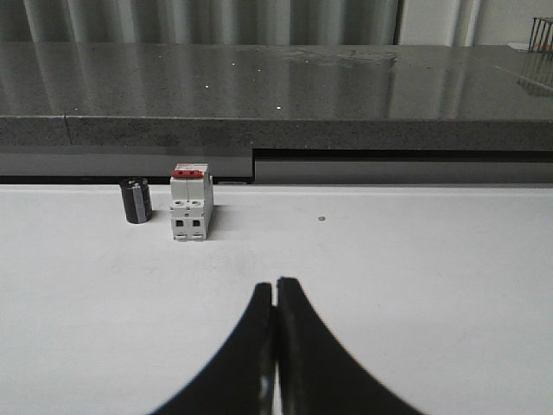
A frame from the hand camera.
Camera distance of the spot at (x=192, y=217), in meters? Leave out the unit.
0.445
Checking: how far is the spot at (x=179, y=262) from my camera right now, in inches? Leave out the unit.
16.8
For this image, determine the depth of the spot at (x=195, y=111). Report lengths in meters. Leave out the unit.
0.546
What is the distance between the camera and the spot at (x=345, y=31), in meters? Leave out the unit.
1.058
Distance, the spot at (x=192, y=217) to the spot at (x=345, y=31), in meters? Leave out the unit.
0.793
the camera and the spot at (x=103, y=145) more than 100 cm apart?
no
